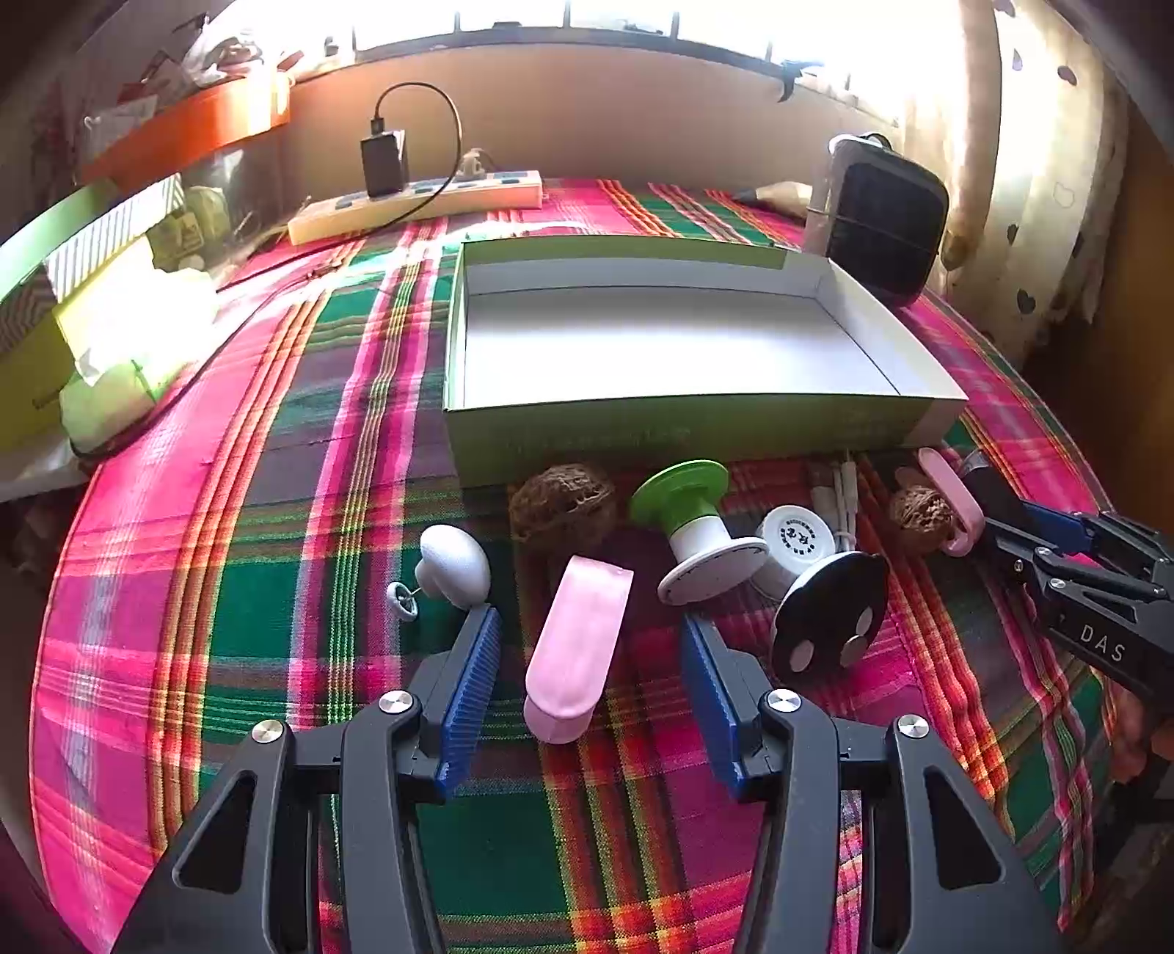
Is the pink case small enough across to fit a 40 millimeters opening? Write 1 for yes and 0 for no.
1
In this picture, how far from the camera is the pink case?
101 millimeters.
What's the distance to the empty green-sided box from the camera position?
215 millimeters.
